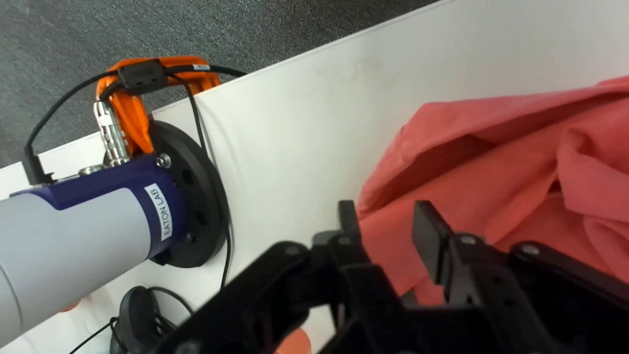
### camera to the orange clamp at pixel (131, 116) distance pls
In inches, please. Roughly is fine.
13 inches

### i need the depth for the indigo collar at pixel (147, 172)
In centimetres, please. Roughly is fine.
34 centimetres

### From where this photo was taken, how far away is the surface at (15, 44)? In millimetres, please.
1702 millimetres

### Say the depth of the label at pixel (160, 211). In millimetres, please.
331 millimetres

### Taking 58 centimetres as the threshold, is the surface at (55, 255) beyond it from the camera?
no

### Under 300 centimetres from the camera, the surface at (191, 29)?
yes

